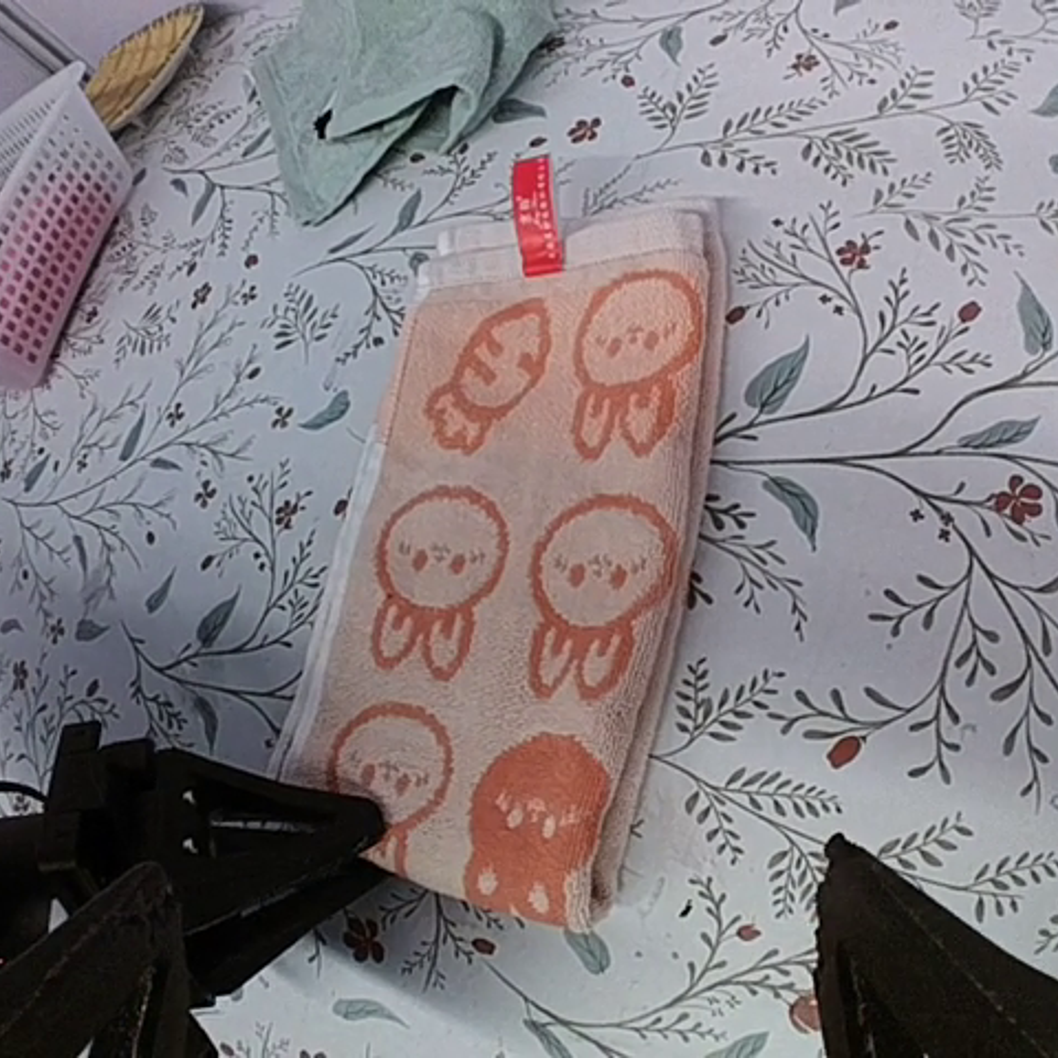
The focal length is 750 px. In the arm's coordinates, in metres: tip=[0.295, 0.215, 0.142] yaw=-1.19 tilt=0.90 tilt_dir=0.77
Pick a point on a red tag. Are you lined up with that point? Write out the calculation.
Red tag: pixel (534, 186)
Where the gripper would land if lowered straight down: (692, 840)
Gap right in the image ≈ -0.023 m
Gap up in the image ≈ 0.226 m
Image right, in the arm's axes = (cos(yaw), sin(yaw)) = (cos(-1.19), sin(-1.19)) = (0.372, -0.928)
Image up, in the arm's axes = (-sin(yaw), cos(yaw)) = (0.928, 0.372)
Move = gap right × image right + gap up × image up = -0.023 × (0.372, -0.928) + 0.226 × (0.928, 0.372) = (0.201, 0.105) m
New position = tip + move = (0.295, 0.215) + (0.201, 0.105) = (0.496, 0.320) m
Length of the move = √(0.201² + 0.105²) = 0.227 m
Lined up (within 0.02 m)? 0.227 ≥ 0.02, so no
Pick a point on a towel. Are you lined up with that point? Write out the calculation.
Towel: pixel (483, 684)
Where the gripper would land if lowered straight down: (692, 840)
Gap right in the image ≈ -0.061 m
Gap up in the image ≈ 0.054 m
Image right, in the arm's axes = (cos(yaw), sin(yaw)) = (cos(-1.19), sin(-1.19)) = (0.372, -0.928)
Image up, in the arm's axes = (-sin(yaw), cos(yaw)) = (0.928, 0.372)
Move = gap right × image right + gap up × image up = -0.061 × (0.372, -0.928) + 0.054 × (0.928, 0.372) = (0.027, 0.077) m
New position = tip + move = (0.295, 0.215) + (0.027, 0.077) = (0.322, 0.292) m
Length of the move = √(0.027² + 0.077²) = 0.082 m
Lined up (within 0.02 m)? 0.082 ≥ 0.02, so no
